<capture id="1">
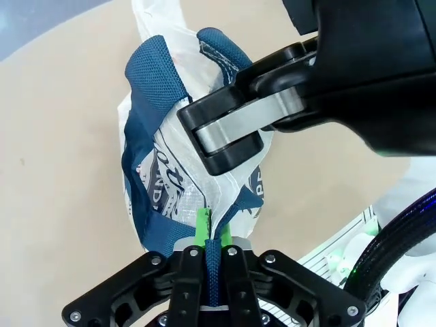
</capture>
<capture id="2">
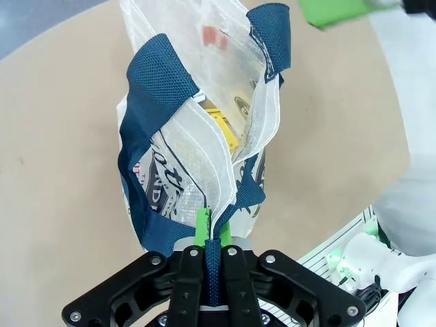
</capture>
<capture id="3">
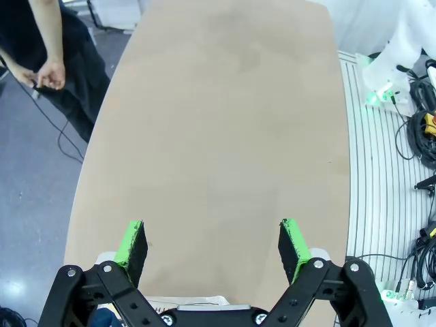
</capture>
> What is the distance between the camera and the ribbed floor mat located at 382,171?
about 59.5 cm
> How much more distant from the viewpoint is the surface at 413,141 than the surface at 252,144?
about 9.9 cm
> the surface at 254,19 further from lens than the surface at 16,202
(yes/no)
no
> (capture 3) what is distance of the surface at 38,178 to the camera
about 137.6 cm
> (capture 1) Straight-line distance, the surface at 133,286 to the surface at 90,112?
about 33.2 cm
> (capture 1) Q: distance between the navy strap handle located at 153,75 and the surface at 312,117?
about 8.2 cm
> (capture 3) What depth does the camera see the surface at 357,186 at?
about 57.7 cm
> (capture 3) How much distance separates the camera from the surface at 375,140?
about 63.1 cm
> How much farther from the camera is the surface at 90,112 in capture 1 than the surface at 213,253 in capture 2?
23.2 cm
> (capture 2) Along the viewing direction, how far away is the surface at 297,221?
about 46.7 cm
